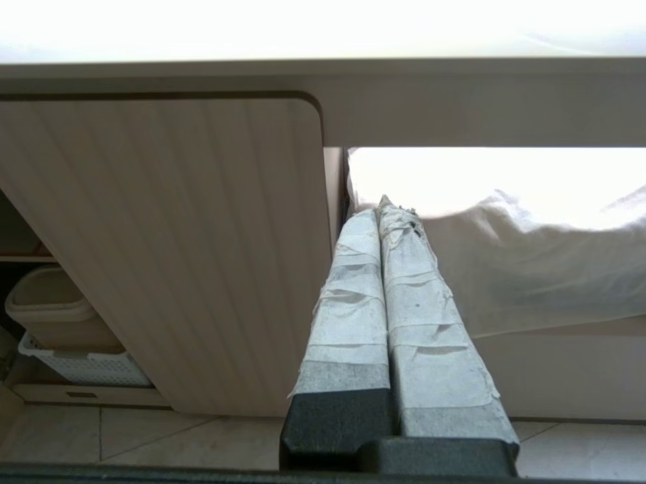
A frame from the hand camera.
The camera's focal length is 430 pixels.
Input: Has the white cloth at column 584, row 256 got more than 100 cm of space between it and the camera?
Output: No.
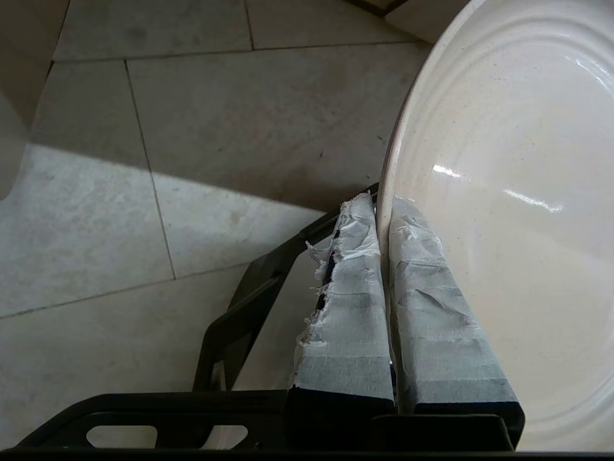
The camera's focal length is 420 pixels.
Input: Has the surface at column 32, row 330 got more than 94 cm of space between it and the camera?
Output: No.
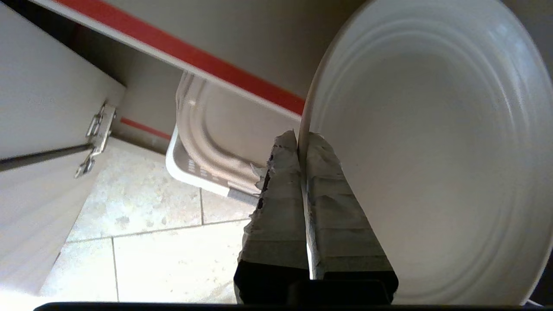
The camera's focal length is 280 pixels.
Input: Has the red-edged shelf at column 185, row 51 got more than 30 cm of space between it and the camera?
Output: No.
